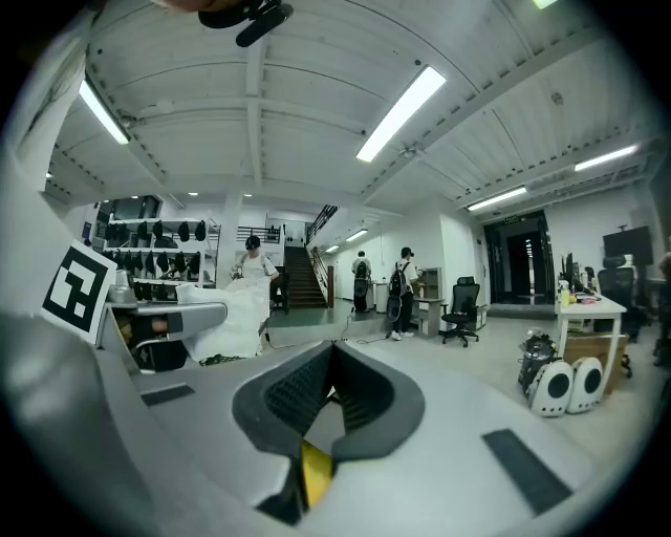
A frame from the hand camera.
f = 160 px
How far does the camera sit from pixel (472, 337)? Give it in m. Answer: around 2.19 m
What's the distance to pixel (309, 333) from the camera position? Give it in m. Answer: around 2.57 m
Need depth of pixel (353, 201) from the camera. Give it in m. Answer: around 3.06 m
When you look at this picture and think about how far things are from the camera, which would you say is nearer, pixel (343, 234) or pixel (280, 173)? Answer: pixel (280, 173)
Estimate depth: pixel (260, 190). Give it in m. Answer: around 2.42 m
